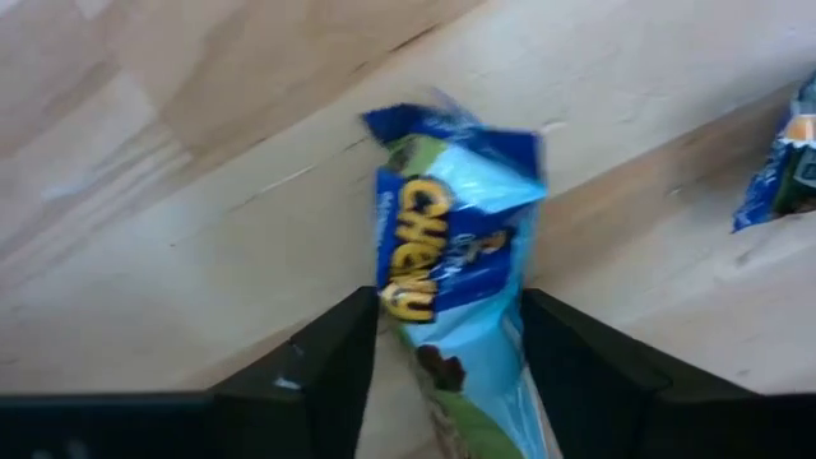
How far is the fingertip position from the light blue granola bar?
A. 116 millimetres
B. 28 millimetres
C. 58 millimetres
B
